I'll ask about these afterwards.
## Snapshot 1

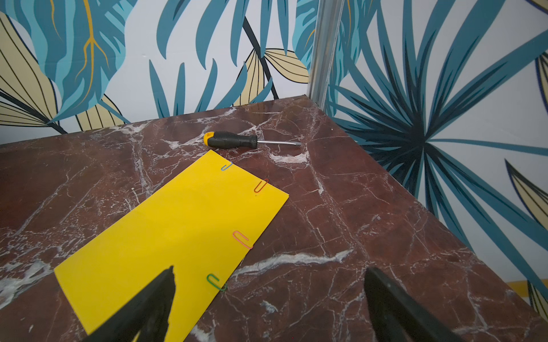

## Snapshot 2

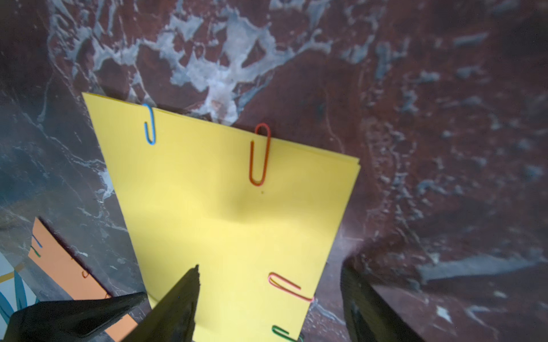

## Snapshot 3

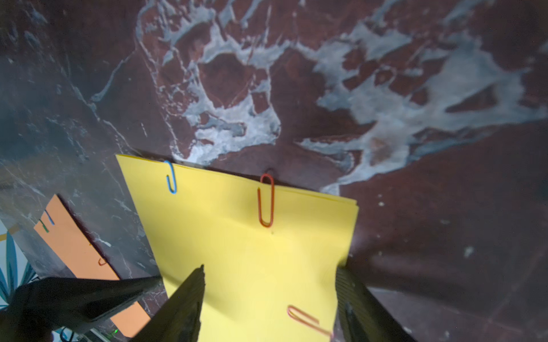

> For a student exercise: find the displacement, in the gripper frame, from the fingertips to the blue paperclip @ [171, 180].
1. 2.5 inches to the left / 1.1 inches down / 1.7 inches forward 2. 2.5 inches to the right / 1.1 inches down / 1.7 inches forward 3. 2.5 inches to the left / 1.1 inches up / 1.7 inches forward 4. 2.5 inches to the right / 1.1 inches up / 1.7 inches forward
3.
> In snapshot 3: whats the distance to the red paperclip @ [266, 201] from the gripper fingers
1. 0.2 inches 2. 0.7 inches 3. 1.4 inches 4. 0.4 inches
3.
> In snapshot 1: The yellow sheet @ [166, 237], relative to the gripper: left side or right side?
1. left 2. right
1.
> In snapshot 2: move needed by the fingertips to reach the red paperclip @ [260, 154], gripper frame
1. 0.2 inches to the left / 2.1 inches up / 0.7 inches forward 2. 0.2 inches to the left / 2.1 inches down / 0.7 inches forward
1.
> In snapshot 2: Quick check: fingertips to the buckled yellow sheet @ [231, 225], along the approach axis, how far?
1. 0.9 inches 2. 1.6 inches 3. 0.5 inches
1.
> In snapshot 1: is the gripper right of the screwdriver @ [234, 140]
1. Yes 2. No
1.
